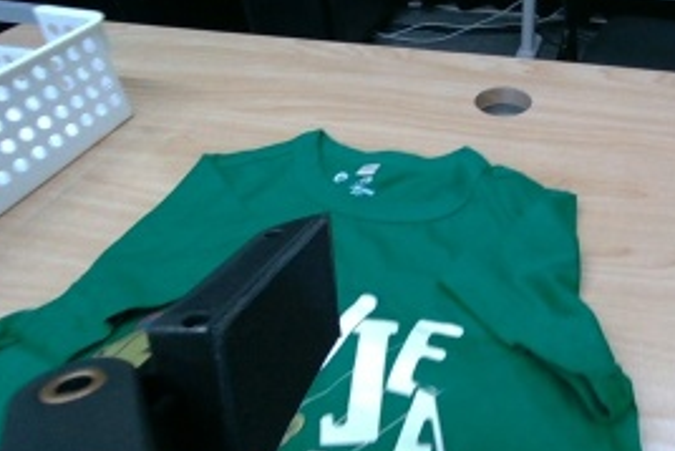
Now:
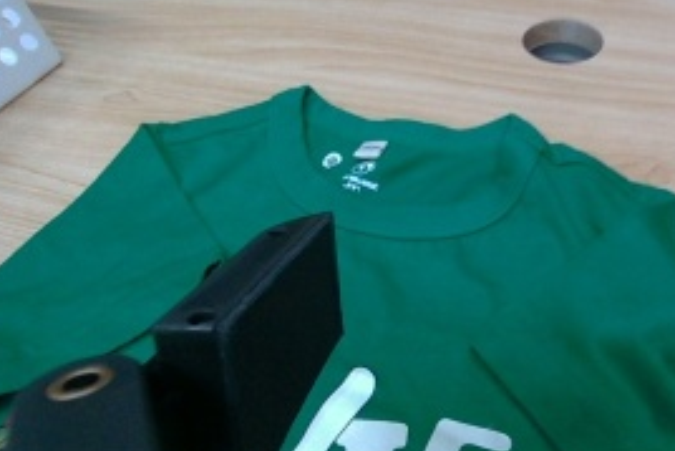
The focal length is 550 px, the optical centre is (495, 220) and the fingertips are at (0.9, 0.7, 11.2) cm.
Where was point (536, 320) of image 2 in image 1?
[480, 265]
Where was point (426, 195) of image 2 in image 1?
[407, 197]
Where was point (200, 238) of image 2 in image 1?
[252, 224]
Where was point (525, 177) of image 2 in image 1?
[473, 185]
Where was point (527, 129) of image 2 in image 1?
[476, 156]
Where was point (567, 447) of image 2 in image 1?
[497, 329]
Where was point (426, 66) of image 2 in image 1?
[406, 118]
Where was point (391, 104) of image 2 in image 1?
[381, 142]
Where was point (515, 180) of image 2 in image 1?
[467, 187]
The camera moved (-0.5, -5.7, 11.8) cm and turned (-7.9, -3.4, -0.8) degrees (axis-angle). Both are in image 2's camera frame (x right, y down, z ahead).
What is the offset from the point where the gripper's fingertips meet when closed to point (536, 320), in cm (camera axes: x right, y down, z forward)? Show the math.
In image 1: (480, 265)
Lens distortion: small
Without the rotation = (480, 265) rotated by (7.9, 3.4, 0.8) degrees = (513, 189)
Shift in y = 189 − 320 = -131 px
Pixels from centre = 189 − 220 = -31 px
Depth = (focal length × move down − pixels from centre × move ahead) / shift = (550 × (-5.7) − (-31) × 11.8) / (-131) = (-3135 − (-365.8)) / (-131) = -2769.2 / (-131) = 21.1 cm
Right of the camera = (x − centre x) × depth / focal length = (536 − 495) × 21.1 / 550 = 1.6 cm
Down from the camera = (y − centre y) × depth / focal length = (320 − 220) × 21.1 / 550 = 3.8 cm
Offset = (right, down, depth) − fingertips = (1.6, 3.8, 21.1) − (0.9, 0.7, 11.2) = (0.7, 3.1, 9.9) cm
If I closed now, would that point be between the fingertips? no
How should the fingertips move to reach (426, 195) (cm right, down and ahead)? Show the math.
In image 1: (407, 197)
Lens distortion: small
Without the rotation = (407, 197) rotated by (7.9, 3.4, 0.8) degrees = (440, 120)
Shift in y = 120 − 195 = -75 px
Pixels from centre = 120 − 220 = -100 px
Depth = (focal length × move down − pixels from centre × move ahead) / shift = (550 × (-5.7) − (-100) × 11.8) / (-75) = (-3135 − (-1180)) / (-75) = -1955 / (-75) = 26.1 cm
Right of the camera = (x − centre x) × depth / focal length = (426 − 495) × 26.1 / 550 = -3.3 cm
Down from the camera = (y − centre y) × depth / focal length = (195 − 220) × 26.1 / 550 = -1.2 cm
Offset = (right, down, depth) − fingertips = (-3.3, -1.2, 26.1) − (0.9, 0.7, 11.2) = (-4.2, -1.9, 14.9) cm
If I closed now, would that point be between the fingertips? no
